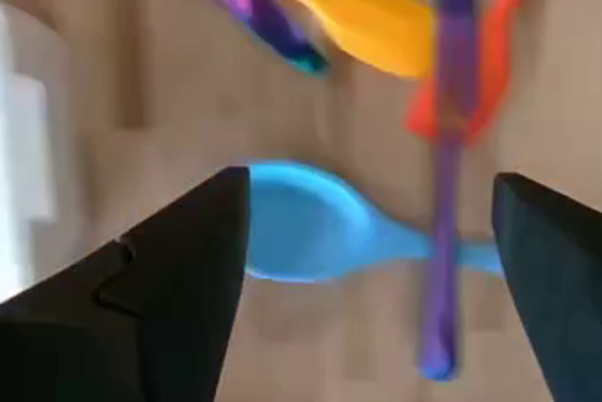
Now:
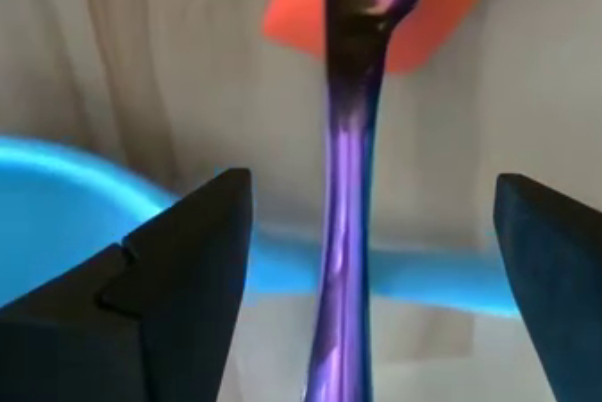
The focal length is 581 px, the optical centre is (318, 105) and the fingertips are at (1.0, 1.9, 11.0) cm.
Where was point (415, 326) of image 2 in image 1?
[477, 298]
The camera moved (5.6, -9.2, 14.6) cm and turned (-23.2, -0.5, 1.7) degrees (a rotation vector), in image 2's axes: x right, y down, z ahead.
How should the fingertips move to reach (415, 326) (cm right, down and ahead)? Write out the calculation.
Match in image 1: (477, 298)
Lens distortion: small
With the camera's turn undone = (477, 298) rotated by (23.2, 0.5, -1.7) degrees = (477, 52)
Disparity in y = 52 - 326 = -274 px
Pixels from centre = 52 - 105 = -53 px
Depth = (focal length * move down - pixels from centre * move ahead) / disparity = (581 * (-9.2) - (-53) * 14.6) / (-274) = (-5345.2 - (-773.8)) / (-274) = -4571.4 / (-274) = 16.7 cm
Right of the camera = (x - centre x) * depth / focal length = (415 - 318) * 16.7 / 581 = 2.8 cm
Down from the camera = (y - centre y) * depth / focal length = (326 - 105) * 16.7 / 581 = 6.4 cm
From the fingertips = (right, down, depth) - fingertips = (2.8, 6.4, 16.7) - (1.0, 1.9, 11.0) = (1.8, 4.5, 5.7) cm
Between the fingers? no
